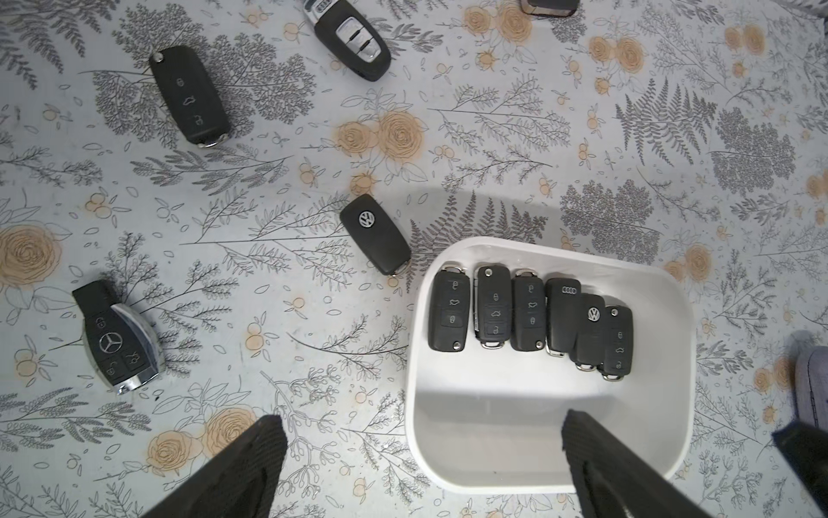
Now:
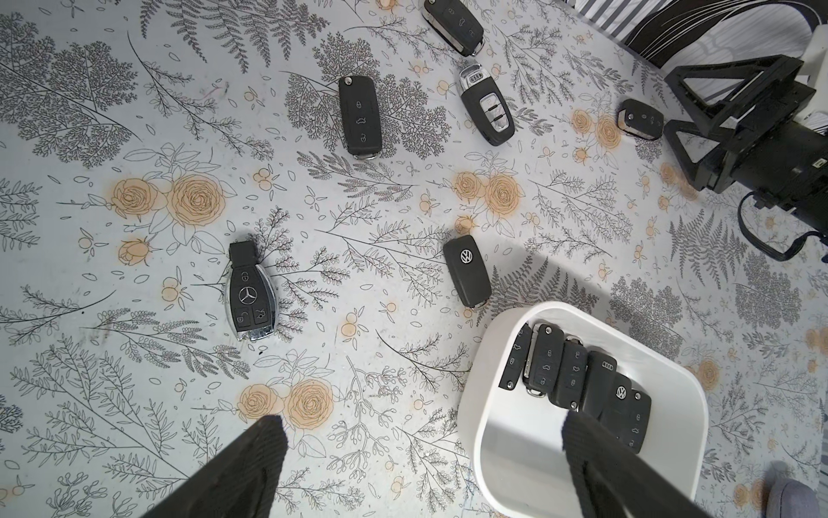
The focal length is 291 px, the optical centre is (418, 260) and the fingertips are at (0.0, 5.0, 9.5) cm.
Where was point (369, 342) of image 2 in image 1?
[283, 348]
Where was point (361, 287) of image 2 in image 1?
[256, 291]
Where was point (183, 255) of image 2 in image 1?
[29, 320]
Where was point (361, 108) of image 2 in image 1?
[184, 86]
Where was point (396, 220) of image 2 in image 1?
[276, 204]
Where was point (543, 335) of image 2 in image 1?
[484, 279]
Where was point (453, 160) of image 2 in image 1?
[328, 114]
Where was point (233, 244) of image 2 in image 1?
[75, 291]
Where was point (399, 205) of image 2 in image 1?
[275, 186]
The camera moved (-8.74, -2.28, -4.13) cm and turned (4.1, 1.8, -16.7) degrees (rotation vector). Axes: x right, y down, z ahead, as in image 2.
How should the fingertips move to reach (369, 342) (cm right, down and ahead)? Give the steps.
Match in image 1: (283, 348)
Lens distortion: small
Corrected for the turn = (283, 348) rotated by (-4.1, -1.8, 16.7) degrees = (245, 327)
Shift in x = 245 − 369 = -124 px
Pixels from centre = 245 − 418 = -173 px
Depth = (focal length × move right − pixels from centre × move ahead) ÷ shift = (291 × (-8.74) − (-173) × (-4.13)) ÷ (-124) = (-2543.34 − 714.49) ÷ (-124) = -3257.83 ÷ (-124) = 26.3 cm
Right of the camera ≈ -4.4 cm
Down from the camera ≈ 6.8 cm
Offset = (right, down, depth) − fingertips = (-4.4, 6.8, 26.3) − (0.0, 5.0, 9.5) = (-4.4, 1.8, 16.8) cm
Between the fingers? no
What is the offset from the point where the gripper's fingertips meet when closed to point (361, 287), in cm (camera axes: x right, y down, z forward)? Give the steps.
Match in image 1: (256, 291)
Lens distortion: small
Corrected for the turn = (256, 291) rotated by (-4.1, -1.8, 16.7) degrees = (238, 262)
Shift in x = 238 − 361 = -123 px
Pixels from centre = 238 − 418 = -180 px
Depth = (focal length × move right − pixels from centre × move ahead) ÷ shift = (291 × (-8.74) − (-180) × (-4.13)) ÷ (-123) = (-2543.34 − 743.4) ÷ (-123) = -3286.74 ÷ (-123) = 26.7 cm
Right of the camera ≈ -5.2 cm
Down from the camera ≈ 2.3 cm
Offset = (right, down, depth) − fingertips = (-5.2, 2.3, 26.7) − (0.0, 5.0, 9.5) = (-5.2, -2.7, 17.2) cm
Between the fingers? no
